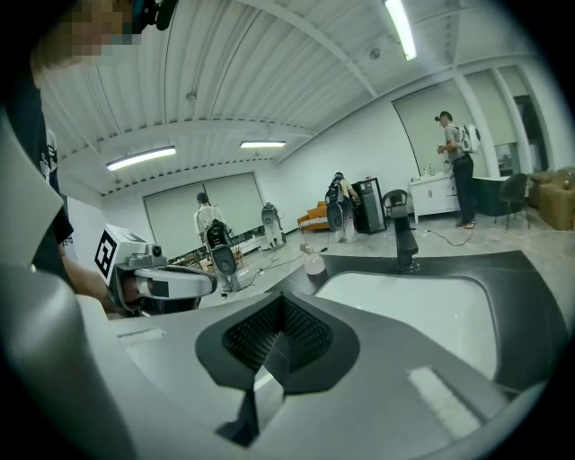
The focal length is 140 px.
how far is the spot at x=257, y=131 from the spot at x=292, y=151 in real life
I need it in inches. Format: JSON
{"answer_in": 72.5}
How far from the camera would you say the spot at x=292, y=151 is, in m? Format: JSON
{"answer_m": 4.045}
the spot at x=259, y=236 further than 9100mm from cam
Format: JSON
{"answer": false}
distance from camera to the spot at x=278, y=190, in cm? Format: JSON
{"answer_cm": 483.9}
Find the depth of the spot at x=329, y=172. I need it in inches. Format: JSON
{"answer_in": 141.0}
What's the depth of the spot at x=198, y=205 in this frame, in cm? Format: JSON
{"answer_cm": 342.4}
